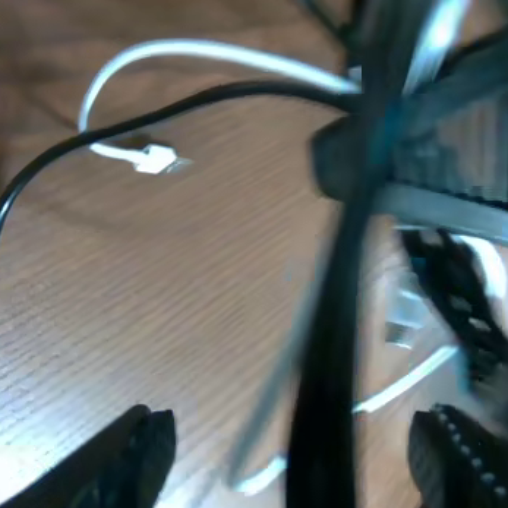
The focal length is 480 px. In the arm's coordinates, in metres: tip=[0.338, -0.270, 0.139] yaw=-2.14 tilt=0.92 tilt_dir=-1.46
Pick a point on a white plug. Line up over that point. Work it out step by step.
White plug: pixel (152, 158)
Going straight down, the gripper lands at: (42, 361)
Offset right in the image ≈ 0.045 m
Offset up in the image ≈ 0.094 m
Image right, in the arm's axes = (cos(yaw), sin(yaw)) = (cos(-2.14), sin(-2.14)) = (-0.539, -0.842)
Image up, in the arm's axes = (-sin(yaw), cos(yaw)) = (0.842, -0.539)
Move = offset right × image right + offset up × image up = 0.045 × (-0.539, -0.842) + 0.094 × (0.842, -0.539) = (0.055, -0.089) m
Target = tip + move = (0.338, -0.270) + (0.055, -0.089) = (0.393, -0.359) m
Length of the move = √(0.055² + (-0.089)²) = 0.105 m
Lined up before the move (within 0.02 m)? 0.105 ≥ 0.02, so no
